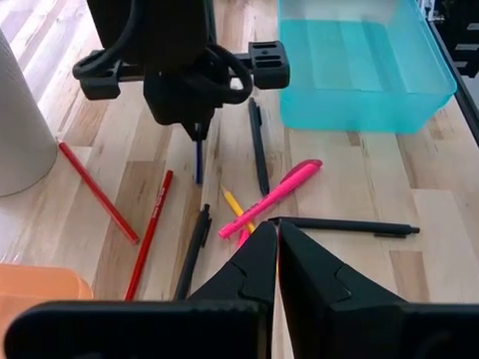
the pencil seen at <197, 164> left-right relation to gripper = left
fingers to the pencil seen at <197, 164> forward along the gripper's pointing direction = 0.24 meters
